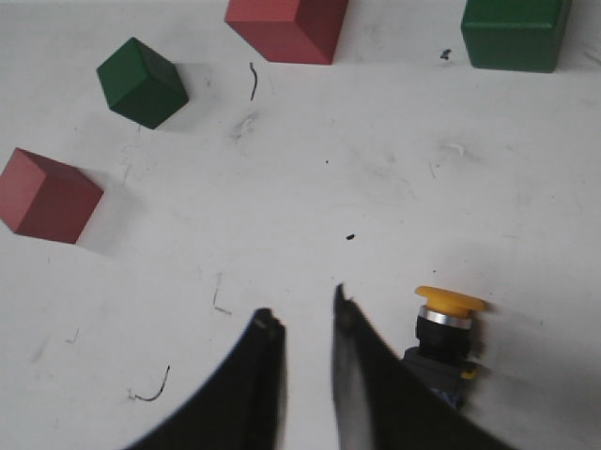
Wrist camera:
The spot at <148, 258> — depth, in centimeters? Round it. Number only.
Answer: 40
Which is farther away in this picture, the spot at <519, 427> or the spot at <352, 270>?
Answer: spot at <352, 270>
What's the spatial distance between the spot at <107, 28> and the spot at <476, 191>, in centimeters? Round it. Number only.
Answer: 41
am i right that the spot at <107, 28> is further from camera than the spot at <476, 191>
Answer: yes
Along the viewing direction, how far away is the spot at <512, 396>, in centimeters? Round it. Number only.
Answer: 26
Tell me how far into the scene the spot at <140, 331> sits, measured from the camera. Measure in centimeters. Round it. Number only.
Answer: 39
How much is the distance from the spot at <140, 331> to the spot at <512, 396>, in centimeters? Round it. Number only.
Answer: 28
